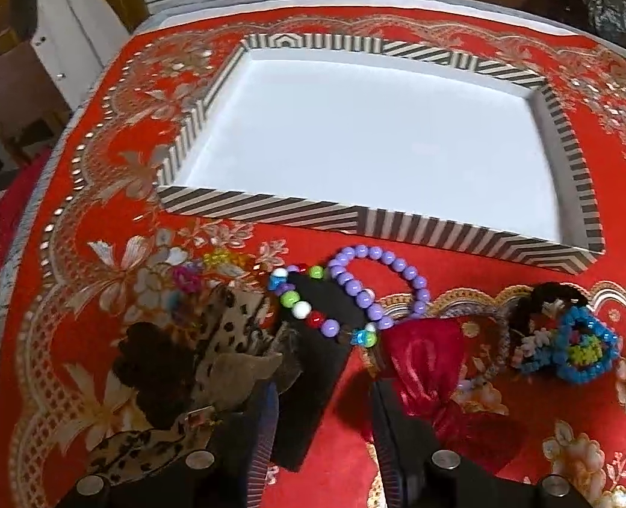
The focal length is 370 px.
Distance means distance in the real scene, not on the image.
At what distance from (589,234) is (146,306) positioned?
33.4cm

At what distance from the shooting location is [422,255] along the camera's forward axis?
0.820 feet

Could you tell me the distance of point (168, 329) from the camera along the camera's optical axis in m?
0.232

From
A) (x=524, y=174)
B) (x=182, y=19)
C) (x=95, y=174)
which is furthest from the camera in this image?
(x=182, y=19)

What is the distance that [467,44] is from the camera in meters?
0.406

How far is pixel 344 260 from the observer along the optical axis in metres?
0.237

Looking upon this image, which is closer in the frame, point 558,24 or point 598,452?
point 598,452

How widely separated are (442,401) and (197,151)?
26.9 cm

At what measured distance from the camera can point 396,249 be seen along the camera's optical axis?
25.3 cm

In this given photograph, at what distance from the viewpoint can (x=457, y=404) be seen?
0.183m

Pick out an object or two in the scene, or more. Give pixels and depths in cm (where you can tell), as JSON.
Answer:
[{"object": "blue beaded heart", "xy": [584, 348], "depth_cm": 19.4}, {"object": "multicolour bead bracelet", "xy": [300, 306]}, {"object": "leopard-print bow", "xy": [227, 335], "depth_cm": 18.6}, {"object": "red satin bow", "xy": [427, 367], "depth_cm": 19.1}, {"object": "purple bead bracelet", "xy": [384, 275]}, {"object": "striped tray", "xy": [373, 228], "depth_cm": 24.3}]

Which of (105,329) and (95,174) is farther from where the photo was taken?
(95,174)

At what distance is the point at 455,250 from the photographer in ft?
0.810

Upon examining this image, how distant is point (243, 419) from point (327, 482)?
0.415 ft

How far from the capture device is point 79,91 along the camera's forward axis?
2.450 ft

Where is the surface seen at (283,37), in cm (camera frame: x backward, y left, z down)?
(-34.5, 3.2, -23.1)

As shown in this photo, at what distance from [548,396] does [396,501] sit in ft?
0.624

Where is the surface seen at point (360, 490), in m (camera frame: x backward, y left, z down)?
(-0.178, -0.026, 0.134)
